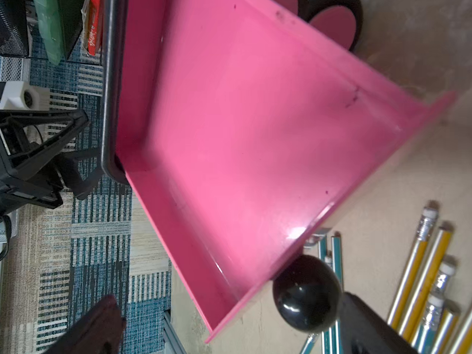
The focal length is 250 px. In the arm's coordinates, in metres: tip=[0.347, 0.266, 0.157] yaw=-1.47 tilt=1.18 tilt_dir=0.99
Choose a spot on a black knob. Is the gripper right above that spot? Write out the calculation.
Black knob: at (306, 296)
Going straight down, the gripper lands at: (290, 299)
Error right in the image ≈ 0.006 m
Error up in the image ≈ 0.002 m
Image right, in the arm's axes = (cos(yaw), sin(yaw)) = (cos(-1.47), sin(-1.47)) = (0.101, -0.995)
Image up, in the arm's axes = (-sin(yaw), cos(yaw)) = (0.995, 0.101)
Move = error right × image right + error up × image up = 0.006 × (0.101, -0.995) + 0.002 × (0.995, 0.101) = (0.003, -0.006) m
New position = tip + move = (0.347, 0.266) + (0.003, -0.006) = (0.350, 0.260) m
Distance to move = √(0.003² + (-0.006)²) = 0.007 m
Lined up (within 0.02 m)? 0.007 < 0.02, so yes
